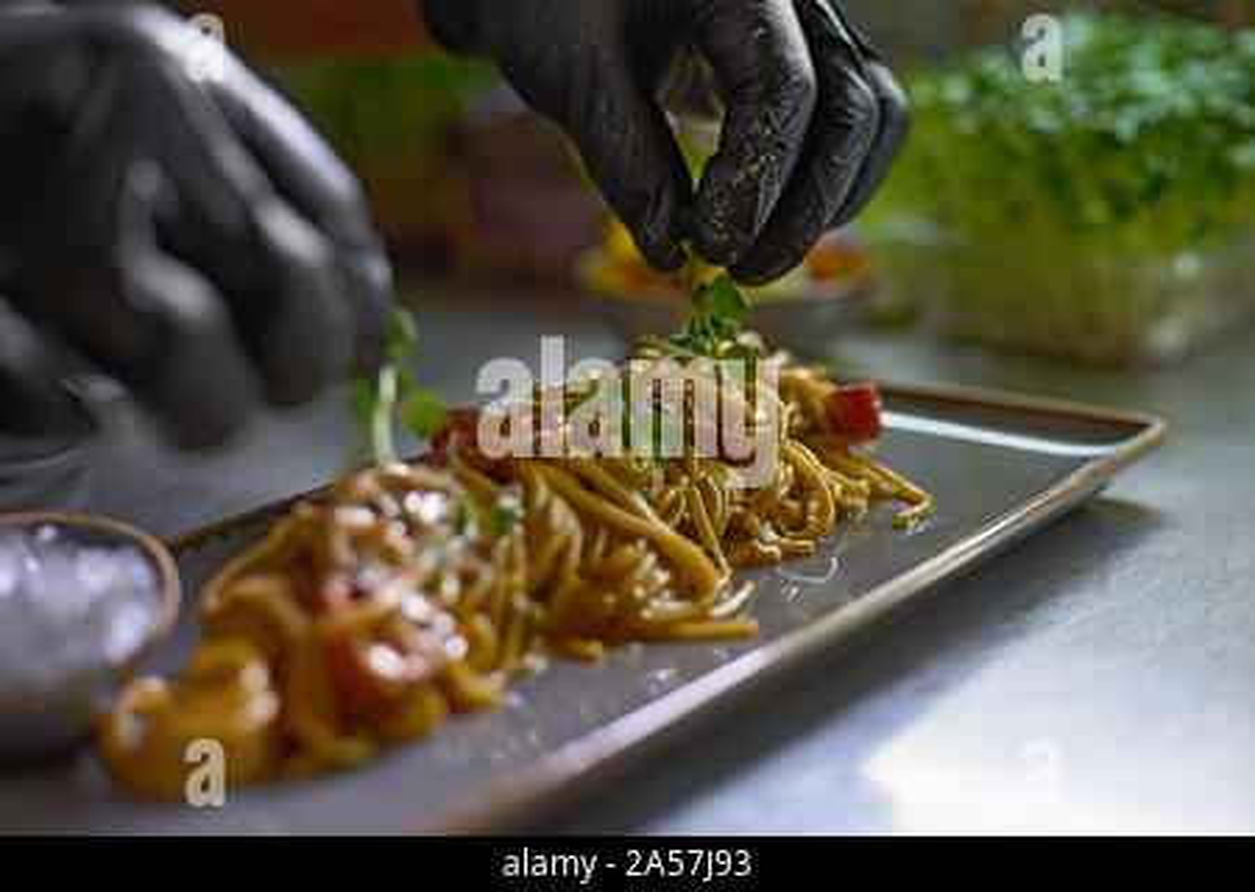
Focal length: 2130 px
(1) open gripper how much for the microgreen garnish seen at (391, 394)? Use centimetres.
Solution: 2.1
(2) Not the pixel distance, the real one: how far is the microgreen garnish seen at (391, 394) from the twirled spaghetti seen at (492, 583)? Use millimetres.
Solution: 48
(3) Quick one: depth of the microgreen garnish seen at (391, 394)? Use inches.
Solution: 18.7
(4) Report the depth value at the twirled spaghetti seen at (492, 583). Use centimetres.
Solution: 47.4
